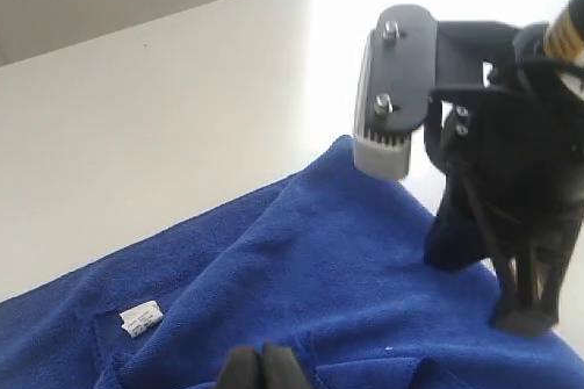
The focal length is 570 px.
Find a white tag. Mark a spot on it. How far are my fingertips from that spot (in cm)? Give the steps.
Where the fingertips would meet: at (260, 388), depth: about 12.0 cm
White tag: at (141, 317), depth: about 40.0 cm
Ahead = object depth - fingertip depth = 40.0 - 12.0 = 28.0 cm
Right of the fingertips: about -8.0 cm
Down from the fingertips: about 2.5 cm
Distance = sqrt(ahead^2 + right^2 + down^2) = sqrt(28.0^2 + (-8.0)^2 + 2.5^2) = 29.2 cm
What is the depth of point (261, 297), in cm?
40.9
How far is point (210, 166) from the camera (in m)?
0.511
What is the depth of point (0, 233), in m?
0.452
